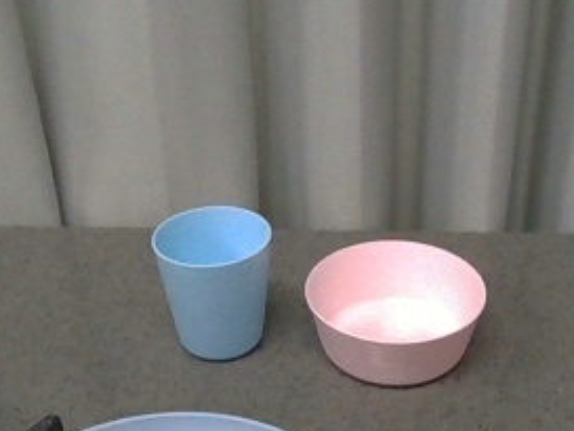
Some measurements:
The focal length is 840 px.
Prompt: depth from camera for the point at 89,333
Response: Looks like 0.599m.

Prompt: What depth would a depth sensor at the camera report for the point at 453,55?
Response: Roughly 0.663m.

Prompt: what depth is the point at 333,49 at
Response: Looks like 0.649m.

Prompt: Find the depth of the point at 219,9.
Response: 0.639m.

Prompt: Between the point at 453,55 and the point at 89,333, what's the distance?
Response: It's about 0.350m.

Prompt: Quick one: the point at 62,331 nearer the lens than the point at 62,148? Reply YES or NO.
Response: YES

